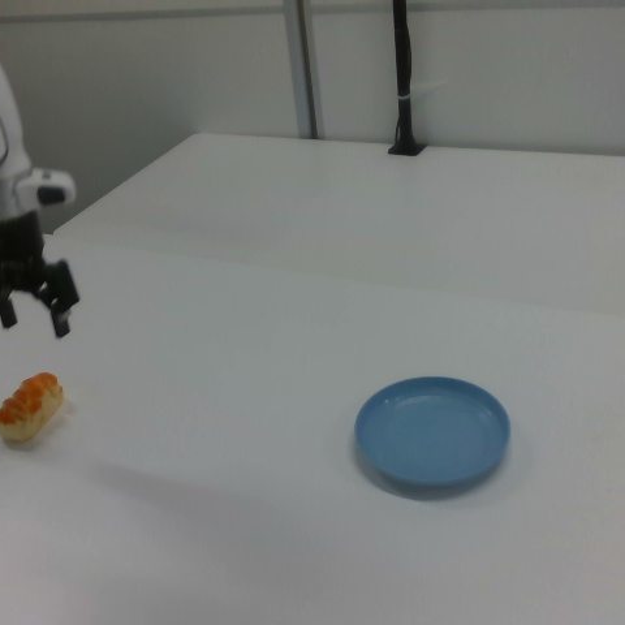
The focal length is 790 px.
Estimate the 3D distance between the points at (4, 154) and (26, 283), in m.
0.180
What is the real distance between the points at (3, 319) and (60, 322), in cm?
9.8
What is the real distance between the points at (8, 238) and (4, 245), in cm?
1.0
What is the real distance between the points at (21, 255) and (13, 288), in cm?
6.8
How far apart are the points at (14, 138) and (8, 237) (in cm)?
11.8
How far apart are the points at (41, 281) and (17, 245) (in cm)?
6.4
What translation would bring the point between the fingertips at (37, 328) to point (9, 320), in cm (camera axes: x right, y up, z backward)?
-4.1, 1.0, -1.3
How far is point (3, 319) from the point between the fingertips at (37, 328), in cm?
4.8
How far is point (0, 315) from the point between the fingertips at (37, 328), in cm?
5.3
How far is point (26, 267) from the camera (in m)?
0.987
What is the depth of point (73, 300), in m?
1.000
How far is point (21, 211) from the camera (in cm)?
94.3
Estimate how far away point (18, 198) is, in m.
0.934
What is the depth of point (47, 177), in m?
0.964
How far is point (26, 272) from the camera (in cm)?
99.1
